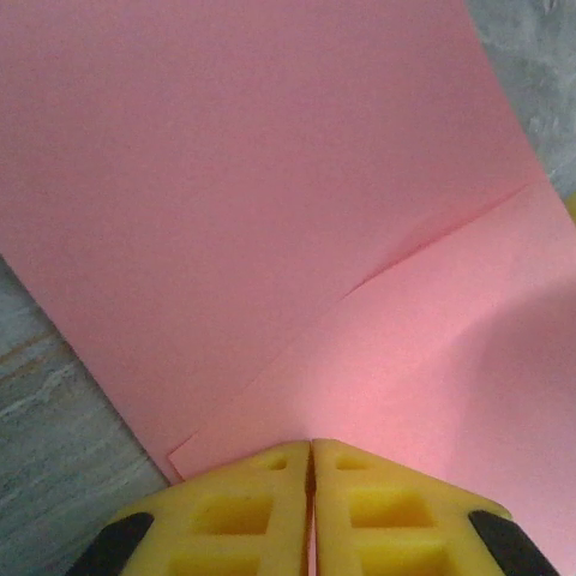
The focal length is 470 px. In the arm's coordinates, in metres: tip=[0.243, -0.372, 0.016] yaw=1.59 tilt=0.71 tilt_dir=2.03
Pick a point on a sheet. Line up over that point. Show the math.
Sheet: at (270, 180)
Going straight down, the gripper lands at: (307, 465)
Error right in the image ≈ -0.008 m
Error up in the image ≈ 0.054 m
Image right, in the arm's axes = (cos(yaw), sin(yaw)) = (cos(1.59), sin(1.59)) = (-0.019, 1.000)
Image up, in the arm's axes = (-sin(yaw), cos(yaw)) = (-1.000, -0.019)
Move = error right × image right + error up × image up = -0.008 × (-0.019, 1.000) + 0.054 × (-1.000, -0.019) = (-0.054, -0.009) m
New position = tip + move = (0.243, -0.372) + (-0.054, -0.009) = (0.189, -0.381) m
Length of the move = √((-0.054)² + (-0.009)²) = 0.055 m
Lined up already (within 0.02 m)? 0.055 ≥ 0.02, so no
